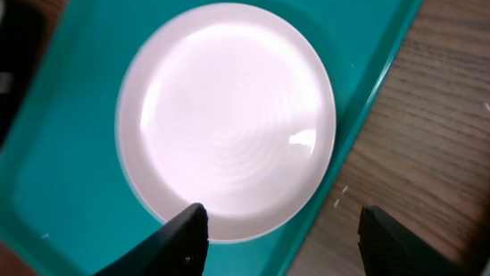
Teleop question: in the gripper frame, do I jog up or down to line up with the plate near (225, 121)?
Move the gripper down.
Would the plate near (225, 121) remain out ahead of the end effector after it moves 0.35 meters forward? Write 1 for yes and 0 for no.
0
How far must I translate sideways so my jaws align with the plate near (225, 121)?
5.0 centimeters left, roughly.
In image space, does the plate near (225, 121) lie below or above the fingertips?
In the shot, the plate near (225, 121) is above the fingertips.
